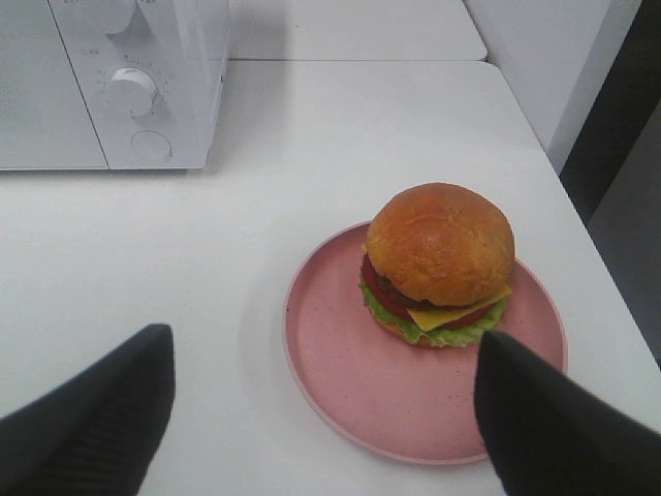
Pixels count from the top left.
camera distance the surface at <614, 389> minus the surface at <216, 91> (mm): -189
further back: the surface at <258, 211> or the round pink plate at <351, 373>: surface at <258, 211>
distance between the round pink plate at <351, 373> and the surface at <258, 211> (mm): 186
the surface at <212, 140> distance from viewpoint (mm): 524
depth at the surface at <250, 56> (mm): 682
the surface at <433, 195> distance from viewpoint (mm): 355
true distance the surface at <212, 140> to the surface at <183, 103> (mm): 75
